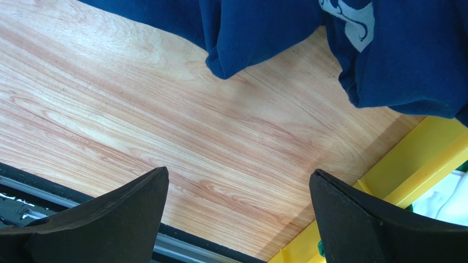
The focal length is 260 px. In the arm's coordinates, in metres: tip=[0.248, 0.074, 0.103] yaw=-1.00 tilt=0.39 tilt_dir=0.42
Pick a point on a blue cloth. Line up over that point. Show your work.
Blue cloth: pixel (416, 47)
Going straight down, the gripper lands at: (232, 114)
Offset right in the picture ≈ 0.071 m
Offset up in the picture ≈ 0.071 m
Picture right, in the arm's axes = (cos(yaw), sin(yaw)) = (cos(-1.00), sin(-1.00)) = (0.540, -0.841)
Picture up, in the arm's axes = (-sin(yaw), cos(yaw)) = (0.841, 0.540)
Move = offset right × picture right + offset up × picture up = 0.071 × (0.540, -0.841) + 0.071 × (0.841, 0.540) = (0.098, -0.021) m
New position = tip + move = (0.248, 0.074) + (0.098, -0.021) = (0.346, 0.053) m
Distance to move = √(0.098² + (-0.021)²) = 0.100 m
Lined up before the move (within 0.02 m)? 0.100 ≥ 0.02, so no
